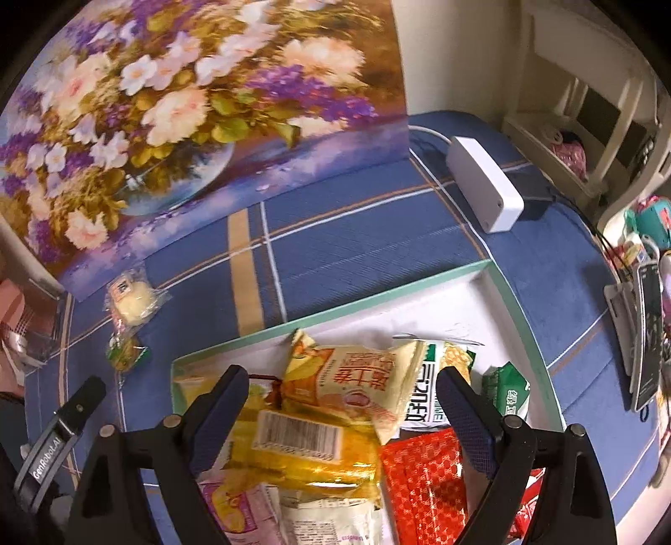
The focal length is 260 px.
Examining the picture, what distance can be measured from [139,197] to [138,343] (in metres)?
0.174

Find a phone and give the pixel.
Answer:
(650, 335)

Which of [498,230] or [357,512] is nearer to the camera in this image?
[357,512]

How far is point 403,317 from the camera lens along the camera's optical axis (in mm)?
207

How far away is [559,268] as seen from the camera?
203mm

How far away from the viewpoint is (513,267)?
213mm

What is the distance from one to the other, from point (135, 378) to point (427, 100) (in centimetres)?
57.9

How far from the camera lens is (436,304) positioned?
207 mm

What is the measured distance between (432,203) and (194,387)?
11.33 inches

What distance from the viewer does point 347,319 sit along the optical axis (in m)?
0.205

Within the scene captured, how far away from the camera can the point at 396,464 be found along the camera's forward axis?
0.149 m

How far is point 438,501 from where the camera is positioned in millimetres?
130

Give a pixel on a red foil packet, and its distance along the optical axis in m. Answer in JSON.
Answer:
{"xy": [424, 482], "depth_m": 0.138}

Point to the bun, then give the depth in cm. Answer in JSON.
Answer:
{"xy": [132, 299], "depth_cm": 21.3}

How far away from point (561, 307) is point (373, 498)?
24.1cm

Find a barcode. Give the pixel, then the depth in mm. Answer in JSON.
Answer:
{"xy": [302, 445], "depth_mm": 124}

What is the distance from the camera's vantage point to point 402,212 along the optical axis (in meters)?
0.254

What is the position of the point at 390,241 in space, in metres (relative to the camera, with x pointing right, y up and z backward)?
(0.049, 0.052, -0.242)

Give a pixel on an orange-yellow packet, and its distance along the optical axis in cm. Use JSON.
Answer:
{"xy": [357, 377], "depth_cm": 14.3}

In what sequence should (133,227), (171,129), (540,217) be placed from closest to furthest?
1. (171,129)
2. (540,217)
3. (133,227)

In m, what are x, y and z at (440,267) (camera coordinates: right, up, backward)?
(0.093, 0.025, -0.224)

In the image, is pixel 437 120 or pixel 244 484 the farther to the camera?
pixel 437 120

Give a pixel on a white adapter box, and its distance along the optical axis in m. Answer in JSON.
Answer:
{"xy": [487, 184], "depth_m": 0.206}
